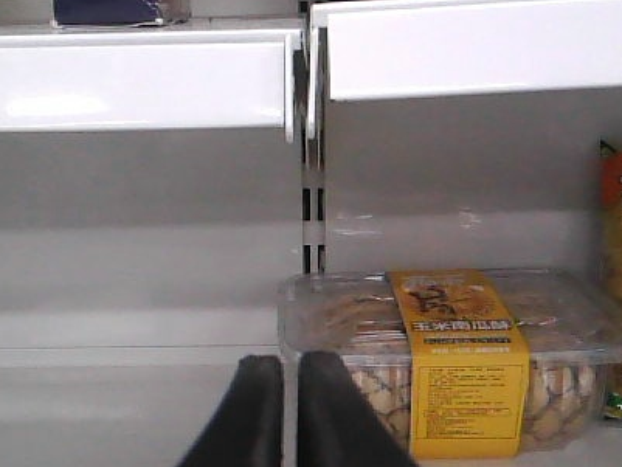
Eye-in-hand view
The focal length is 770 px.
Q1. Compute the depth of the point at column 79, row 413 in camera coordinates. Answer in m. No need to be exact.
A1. 0.60 m

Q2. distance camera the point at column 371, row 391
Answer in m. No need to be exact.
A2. 0.51 m

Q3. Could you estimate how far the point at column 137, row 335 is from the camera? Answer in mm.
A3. 666 mm

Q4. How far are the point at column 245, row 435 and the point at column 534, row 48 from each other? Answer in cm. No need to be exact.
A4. 19 cm

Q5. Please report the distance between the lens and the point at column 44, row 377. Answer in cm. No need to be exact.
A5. 66 cm

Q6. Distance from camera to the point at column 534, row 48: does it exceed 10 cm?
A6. yes

